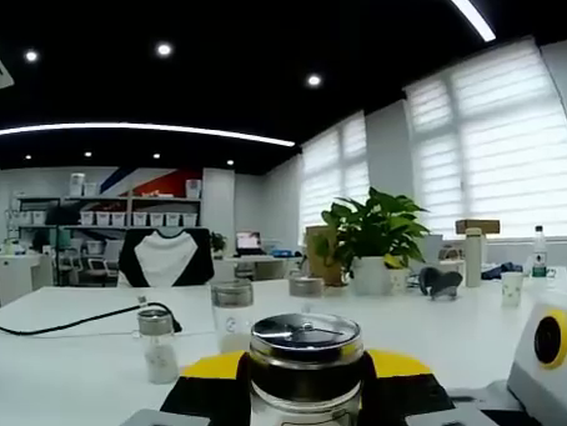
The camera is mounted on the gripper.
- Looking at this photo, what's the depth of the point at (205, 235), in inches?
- 46.4 in
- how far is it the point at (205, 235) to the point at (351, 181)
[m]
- 2.552 m
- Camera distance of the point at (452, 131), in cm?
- 204.4 cm
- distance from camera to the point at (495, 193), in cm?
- 166.1 cm
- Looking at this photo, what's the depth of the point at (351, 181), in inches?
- 131.7 in
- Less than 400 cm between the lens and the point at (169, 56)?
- Yes
